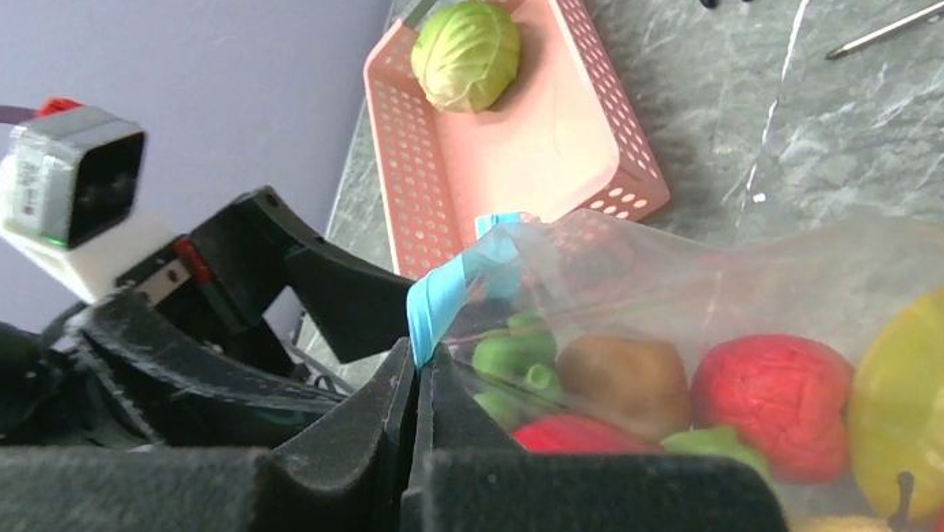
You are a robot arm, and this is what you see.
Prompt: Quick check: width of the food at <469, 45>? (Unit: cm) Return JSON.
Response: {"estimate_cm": 9.4}

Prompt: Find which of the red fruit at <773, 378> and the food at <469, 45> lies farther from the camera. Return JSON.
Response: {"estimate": "food"}

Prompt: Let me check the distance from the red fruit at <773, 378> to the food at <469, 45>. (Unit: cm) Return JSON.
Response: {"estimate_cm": 36.8}

